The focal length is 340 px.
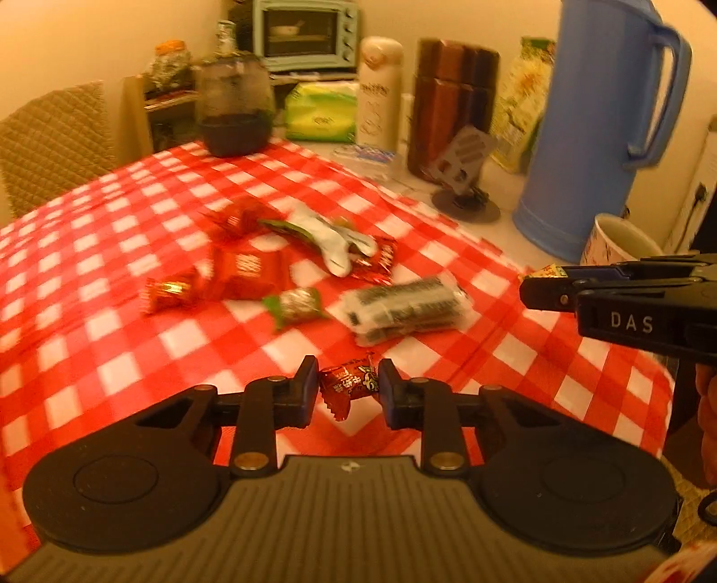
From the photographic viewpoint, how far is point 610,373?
0.19 metres

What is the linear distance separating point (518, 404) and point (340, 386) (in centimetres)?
7.6

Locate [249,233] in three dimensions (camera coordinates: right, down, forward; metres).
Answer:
(-0.094, -0.046, 0.304)

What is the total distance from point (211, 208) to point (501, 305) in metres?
0.31

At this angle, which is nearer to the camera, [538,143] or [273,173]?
[538,143]

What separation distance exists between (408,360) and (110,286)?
0.26m

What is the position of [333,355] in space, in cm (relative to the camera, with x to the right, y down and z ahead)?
(-1.0, 4.6, 20.8)

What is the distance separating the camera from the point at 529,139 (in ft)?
1.47

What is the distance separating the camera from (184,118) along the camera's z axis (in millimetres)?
1109

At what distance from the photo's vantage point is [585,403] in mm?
178

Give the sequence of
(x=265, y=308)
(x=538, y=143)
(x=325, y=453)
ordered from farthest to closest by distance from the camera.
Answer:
(x=538, y=143) → (x=265, y=308) → (x=325, y=453)

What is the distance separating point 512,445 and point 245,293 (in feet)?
0.69

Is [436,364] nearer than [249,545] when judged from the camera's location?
No

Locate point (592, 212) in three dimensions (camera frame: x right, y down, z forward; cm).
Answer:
(24.8, -7.1, 26.8)

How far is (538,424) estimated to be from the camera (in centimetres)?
7.3

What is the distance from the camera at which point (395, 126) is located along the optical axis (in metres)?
0.46

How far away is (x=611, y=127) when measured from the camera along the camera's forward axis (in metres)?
0.21

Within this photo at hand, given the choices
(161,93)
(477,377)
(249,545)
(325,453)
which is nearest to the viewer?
(249,545)

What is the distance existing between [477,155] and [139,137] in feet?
3.47

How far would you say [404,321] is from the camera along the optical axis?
211 millimetres

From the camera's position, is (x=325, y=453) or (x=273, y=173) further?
(x=273, y=173)

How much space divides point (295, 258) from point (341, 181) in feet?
0.48

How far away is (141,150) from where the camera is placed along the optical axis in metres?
0.89
